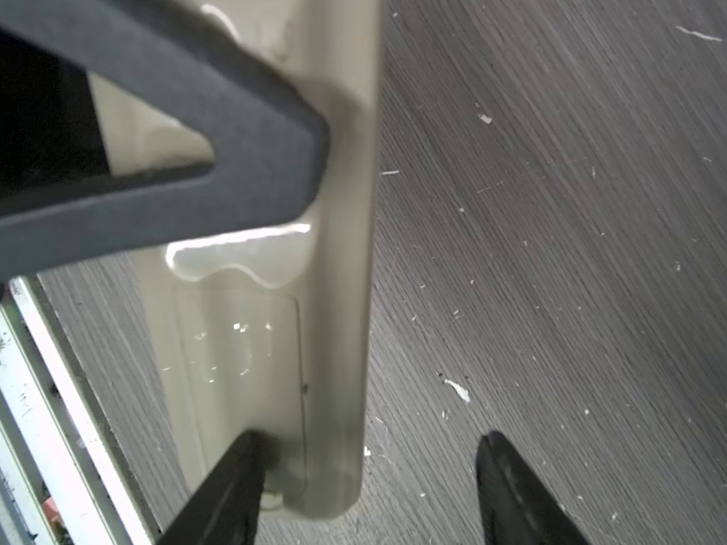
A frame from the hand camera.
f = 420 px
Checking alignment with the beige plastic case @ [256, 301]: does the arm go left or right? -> left
